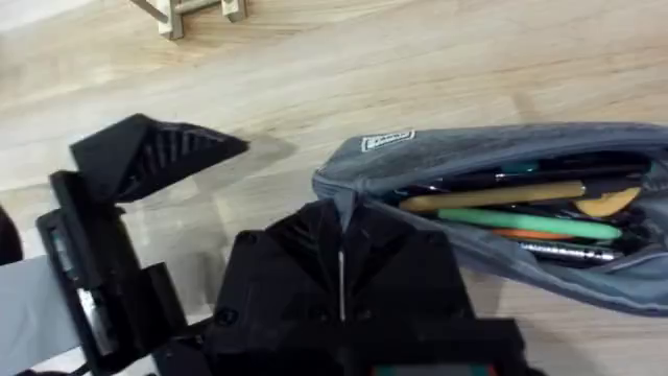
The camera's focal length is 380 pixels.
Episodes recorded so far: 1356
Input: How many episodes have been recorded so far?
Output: So far, 1356 episodes have been recorded.
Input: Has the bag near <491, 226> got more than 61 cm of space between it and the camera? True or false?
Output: false
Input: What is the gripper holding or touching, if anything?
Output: The corner of a pouch
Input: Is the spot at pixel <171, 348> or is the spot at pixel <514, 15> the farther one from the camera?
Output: the spot at pixel <514, 15>
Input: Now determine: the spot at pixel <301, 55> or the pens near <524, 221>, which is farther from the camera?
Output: the spot at pixel <301, 55>
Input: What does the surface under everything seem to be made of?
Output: It seems to be made of light-coloured wood, or something with a wood-grain finish.
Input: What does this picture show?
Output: A black gripper is at the corner of an open grey-blue pouch full of pens and other stationery on a light wooden surface, with part of a small wooden object at the top edge.
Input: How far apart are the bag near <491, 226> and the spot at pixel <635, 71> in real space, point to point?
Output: roughly 15 cm
